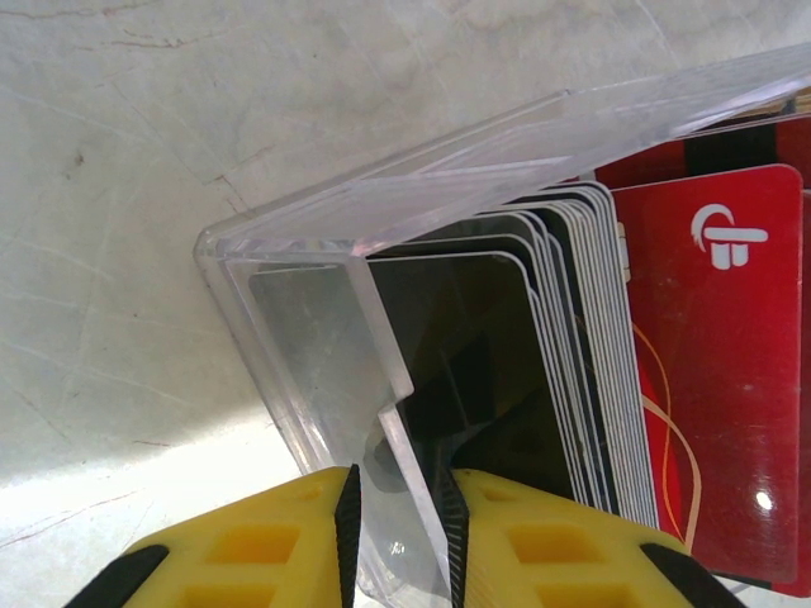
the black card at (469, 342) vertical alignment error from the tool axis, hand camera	Up: 4cm.
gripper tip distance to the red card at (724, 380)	6cm.
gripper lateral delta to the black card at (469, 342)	Right: 1cm.
